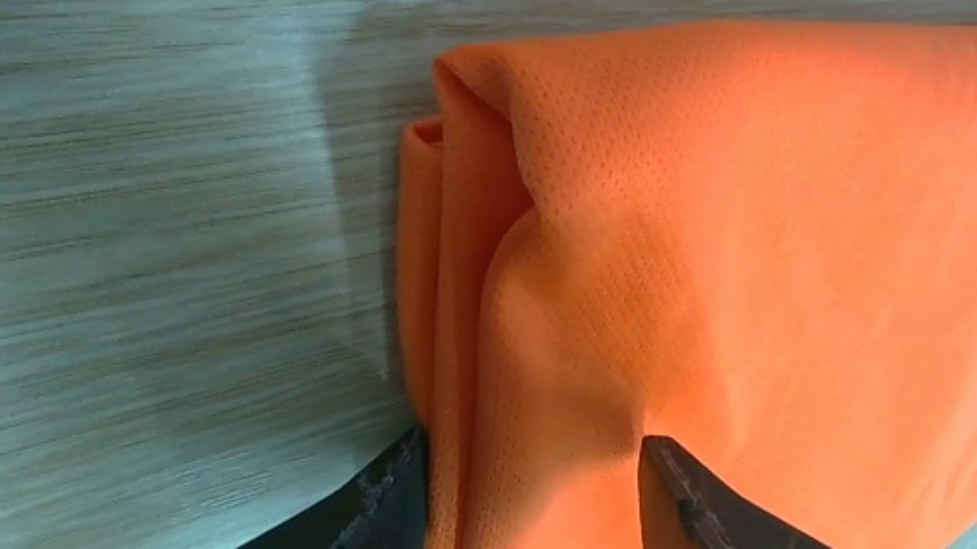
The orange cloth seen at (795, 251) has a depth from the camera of 15.0 cm.
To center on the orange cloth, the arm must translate right.
